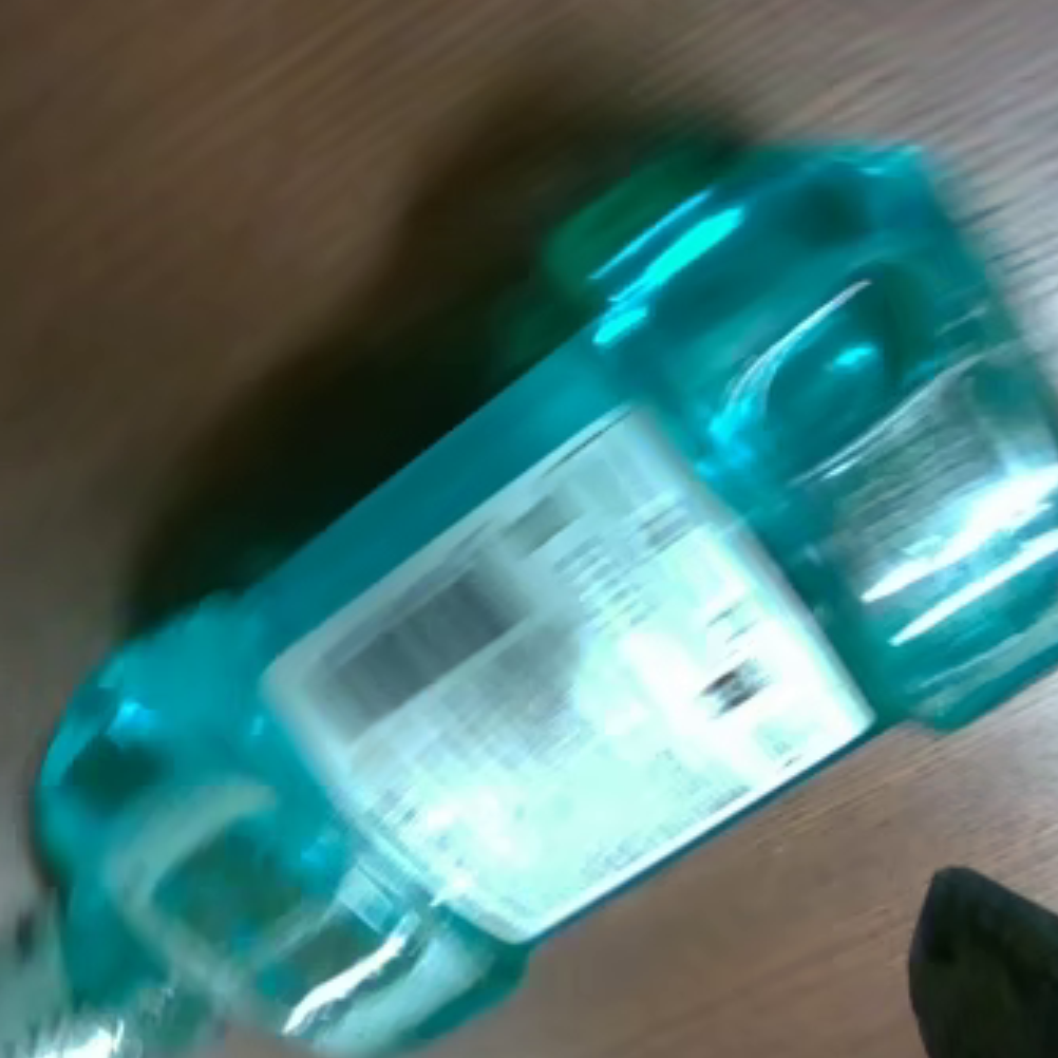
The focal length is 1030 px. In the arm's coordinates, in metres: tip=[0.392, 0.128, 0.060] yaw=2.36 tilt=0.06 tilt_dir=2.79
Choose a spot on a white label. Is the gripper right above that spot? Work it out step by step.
White label: pixel (571, 688)
Where the gripper would land: (405, 732)
Error right in the picture ≈ 0.020 m
Error up in the picture ≈ 0.006 m
Picture right, in the arm's axes = (cos(yaw), sin(yaw)) = (cos(2.36), sin(2.36)) = (-0.710, 0.704)
Picture up, in the arm's axes = (-sin(yaw), cos(yaw)) = (-0.704, -0.710)
Move = error right · picture right + error up · picture up = 0.020 · (-0.710, 0.704) + 0.006 · (-0.704, -0.710) = (-0.018, 0.010) m
New position = tip + move = (0.392, 0.128) + (-0.018, 0.010) = (0.374, 0.138) m
Length of the move = √((-0.018)² + 0.010²) = 0.021 m
Lined up (within 0.02 m)? 0.021 ≥ 0.02, so no
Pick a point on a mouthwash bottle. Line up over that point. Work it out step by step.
Mouthwash bottle: pixel (739, 549)
Where the gripper would land: (405, 732)
Error right in the picture ≈ 0.038 m
Error up in the picture ≈ 0.022 m
Picture right, in the arm's axes = (cos(yaw), sin(yaw)) = (cos(2.36), sin(2.36)) = (-0.710, 0.704)
Picture up, in the arm's axes = (-sin(yaw), cos(yaw)) = (-0.704, -0.710)
Move = error right · picture right + error up · picture up = 0.038 · (-0.710, 0.704) + 0.022 · (-0.704, -0.710) = (-0.042, 0.011) m
New position = tip + move = (0.392, 0.128) + (-0.042, 0.011) = (0.350, 0.139) m
Length of the move = √((-0.042)² + 0.011²) = 0.043 m
Already lined up (within 0.02 m)? 0.043 ≥ 0.02, so no
